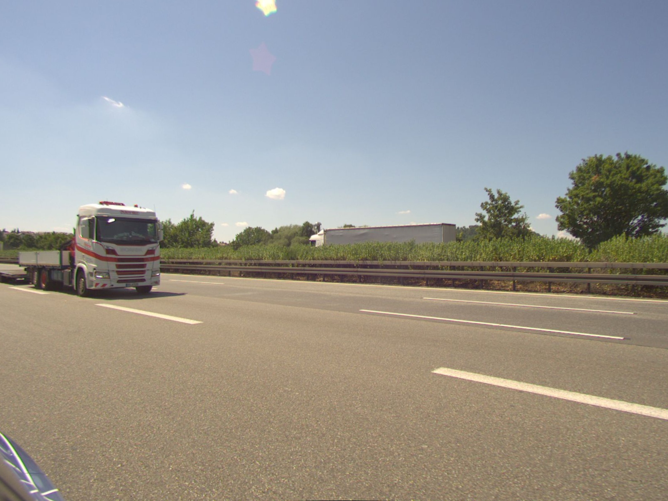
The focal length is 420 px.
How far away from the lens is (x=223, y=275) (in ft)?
105

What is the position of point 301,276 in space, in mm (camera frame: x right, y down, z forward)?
(-1986, 1573, 25748)

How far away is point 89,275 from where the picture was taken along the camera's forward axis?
17.0 metres

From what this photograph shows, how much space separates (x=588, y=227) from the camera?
34035 mm

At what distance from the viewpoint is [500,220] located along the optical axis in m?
40.6

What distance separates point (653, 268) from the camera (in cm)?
1331

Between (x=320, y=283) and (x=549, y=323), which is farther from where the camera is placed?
(x=320, y=283)

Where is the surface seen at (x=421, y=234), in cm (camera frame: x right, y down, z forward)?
(776, -136, 3645)

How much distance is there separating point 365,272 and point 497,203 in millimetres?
25193

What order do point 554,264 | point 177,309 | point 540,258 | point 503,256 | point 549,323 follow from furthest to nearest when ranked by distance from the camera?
point 503,256 > point 540,258 > point 554,264 > point 177,309 > point 549,323

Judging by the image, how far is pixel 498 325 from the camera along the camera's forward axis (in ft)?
29.4

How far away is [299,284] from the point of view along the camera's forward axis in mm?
23360

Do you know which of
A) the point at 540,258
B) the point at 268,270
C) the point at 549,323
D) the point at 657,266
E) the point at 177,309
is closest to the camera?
the point at 549,323

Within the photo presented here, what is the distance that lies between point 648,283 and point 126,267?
19706mm

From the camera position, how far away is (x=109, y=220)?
17.8 meters

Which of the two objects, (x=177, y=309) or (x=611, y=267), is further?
(x=611, y=267)

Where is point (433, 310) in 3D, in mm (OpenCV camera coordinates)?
(2746, 1613, 11392)

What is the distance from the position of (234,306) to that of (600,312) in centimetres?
1026

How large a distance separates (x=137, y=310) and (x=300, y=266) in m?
13.1

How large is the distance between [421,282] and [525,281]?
5740 millimetres

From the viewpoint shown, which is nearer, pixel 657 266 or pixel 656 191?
pixel 657 266

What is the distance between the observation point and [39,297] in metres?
16.9

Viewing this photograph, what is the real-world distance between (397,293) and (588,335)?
9.66m
